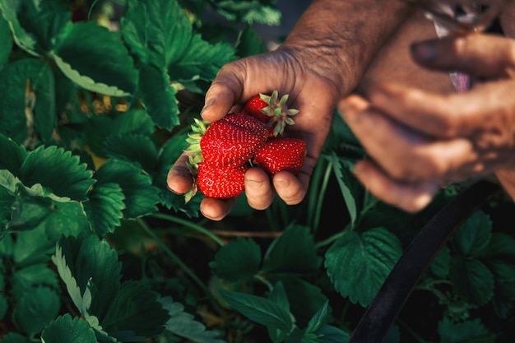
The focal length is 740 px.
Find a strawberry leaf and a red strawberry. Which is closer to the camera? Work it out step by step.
Strawberry leaf: at (95, 59), depth ≈ 55.8 cm
Red strawberry: at (232, 140), depth ≈ 46.2 cm
Compare the depths: 46.2 < 55.8
Answer: red strawberry
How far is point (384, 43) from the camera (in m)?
0.626
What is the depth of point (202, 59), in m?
0.558
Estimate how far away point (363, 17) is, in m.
0.602
